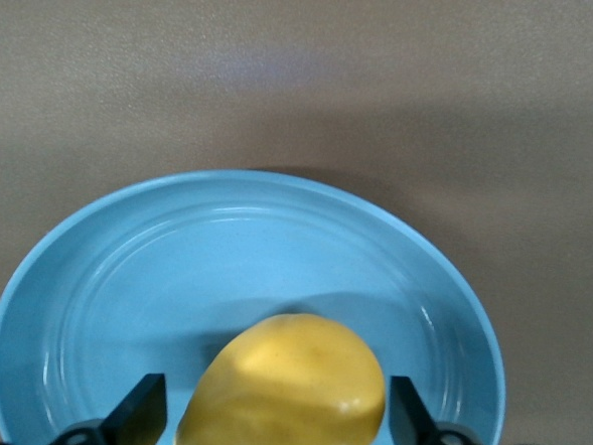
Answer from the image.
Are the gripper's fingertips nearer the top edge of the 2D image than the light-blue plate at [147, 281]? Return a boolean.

False.

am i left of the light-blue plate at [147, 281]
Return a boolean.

false

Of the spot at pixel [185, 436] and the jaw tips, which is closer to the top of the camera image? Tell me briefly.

The jaw tips are closer to the top edge than the spot at pixel [185, 436].

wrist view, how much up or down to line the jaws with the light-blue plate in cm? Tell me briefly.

Jog 5cm up.

